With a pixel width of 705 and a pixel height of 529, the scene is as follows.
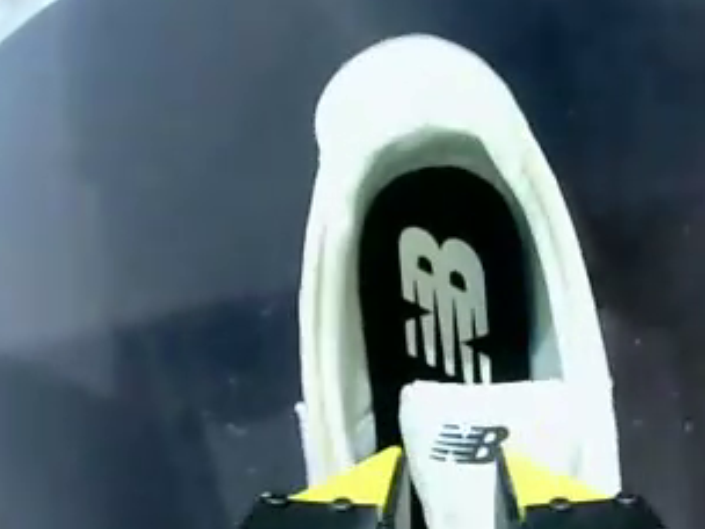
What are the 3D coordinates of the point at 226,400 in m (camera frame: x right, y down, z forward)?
(-0.066, 0.067, 0.237)

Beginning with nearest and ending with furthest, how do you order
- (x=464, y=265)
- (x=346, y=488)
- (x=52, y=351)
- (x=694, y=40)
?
(x=346, y=488) → (x=464, y=265) → (x=694, y=40) → (x=52, y=351)

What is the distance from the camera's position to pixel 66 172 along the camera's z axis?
29.4cm

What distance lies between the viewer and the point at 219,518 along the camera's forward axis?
23.2 cm

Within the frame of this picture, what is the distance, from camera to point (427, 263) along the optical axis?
0.164 metres

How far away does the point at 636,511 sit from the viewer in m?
0.073

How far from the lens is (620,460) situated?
0.593 feet

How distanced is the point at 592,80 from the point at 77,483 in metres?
0.384

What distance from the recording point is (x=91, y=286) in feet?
0.897

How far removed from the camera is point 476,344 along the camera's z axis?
16.4 cm

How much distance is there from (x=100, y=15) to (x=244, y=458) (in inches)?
13.04

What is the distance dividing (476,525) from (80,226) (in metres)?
0.284

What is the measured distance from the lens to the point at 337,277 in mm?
139

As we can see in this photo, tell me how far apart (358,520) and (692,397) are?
0.175 metres

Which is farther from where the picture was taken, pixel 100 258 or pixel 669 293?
pixel 100 258

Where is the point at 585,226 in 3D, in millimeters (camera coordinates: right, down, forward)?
(102, -17, 199)

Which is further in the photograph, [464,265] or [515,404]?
[464,265]

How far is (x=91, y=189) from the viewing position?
28.3 cm

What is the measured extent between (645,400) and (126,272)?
0.912 ft

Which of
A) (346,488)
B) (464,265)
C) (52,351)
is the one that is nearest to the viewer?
(346,488)

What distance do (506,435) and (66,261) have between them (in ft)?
0.948

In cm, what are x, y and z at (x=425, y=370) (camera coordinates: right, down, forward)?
(2.4, 3.6, 16.2)

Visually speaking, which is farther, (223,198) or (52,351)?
(52,351)
